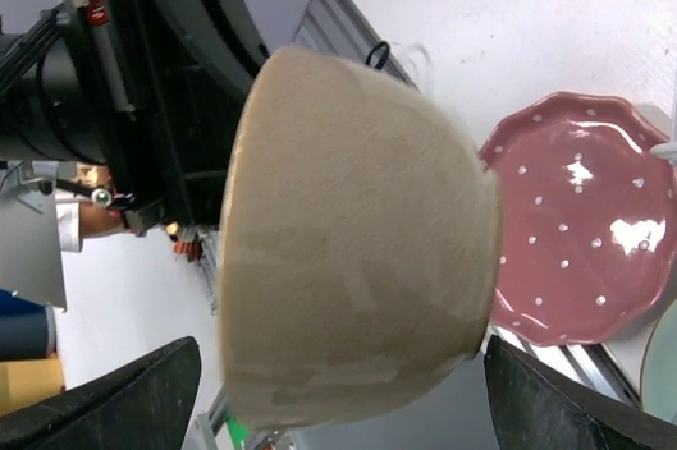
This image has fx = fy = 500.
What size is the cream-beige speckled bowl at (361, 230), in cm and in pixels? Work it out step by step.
Actual span ≈ 9.6 cm
Edge pixels: (353, 420), (368, 68)
Span in the image = sqrt((368 - 353)^2 + (420 - 68)^2) = 352 px
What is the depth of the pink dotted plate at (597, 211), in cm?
37.3
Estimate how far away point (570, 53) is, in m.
0.398
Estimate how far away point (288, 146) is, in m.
0.110
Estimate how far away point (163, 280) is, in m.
2.733
